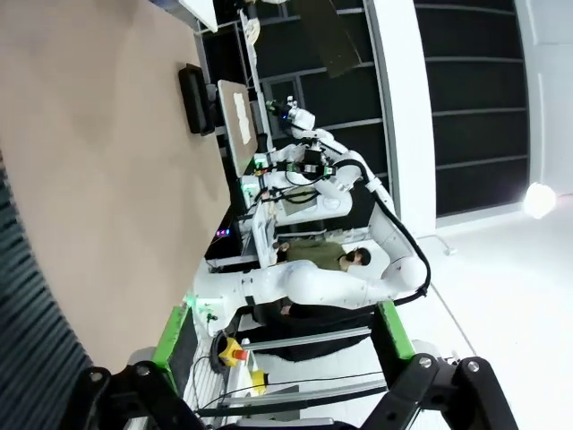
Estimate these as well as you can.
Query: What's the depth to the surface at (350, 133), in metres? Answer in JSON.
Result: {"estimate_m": 4.750}
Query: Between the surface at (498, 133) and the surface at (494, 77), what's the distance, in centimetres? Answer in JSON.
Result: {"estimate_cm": 95.5}
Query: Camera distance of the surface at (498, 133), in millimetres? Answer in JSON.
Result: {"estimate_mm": 4485}
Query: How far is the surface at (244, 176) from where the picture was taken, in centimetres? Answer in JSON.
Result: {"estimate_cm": 204.2}
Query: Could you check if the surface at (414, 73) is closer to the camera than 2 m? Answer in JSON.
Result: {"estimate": false}
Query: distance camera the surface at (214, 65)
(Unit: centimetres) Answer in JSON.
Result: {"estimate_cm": 416.1}
